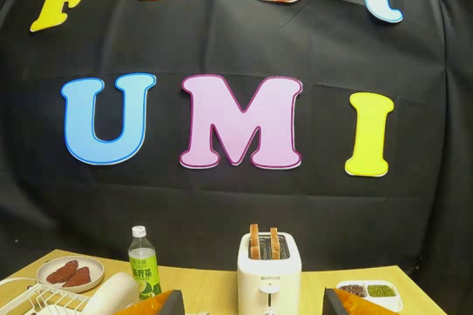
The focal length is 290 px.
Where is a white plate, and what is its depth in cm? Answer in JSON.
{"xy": [87, 262], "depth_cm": 69.3}
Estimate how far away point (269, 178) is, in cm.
81.9
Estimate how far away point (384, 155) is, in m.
0.854
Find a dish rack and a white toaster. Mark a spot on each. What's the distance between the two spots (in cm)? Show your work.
Dish rack: pixel (40, 311), depth ≈ 41.8 cm
White toaster: pixel (269, 277), depth ≈ 47.7 cm
Gap in the image plane ≈ 51.8 cm
Depth gap = 47.7 - 41.8 = 5.9 cm
Total distance = √(gap in the image plane² + depth gap²) = √(51.8² + 5.9²) = 52.1 cm
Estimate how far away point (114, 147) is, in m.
0.766
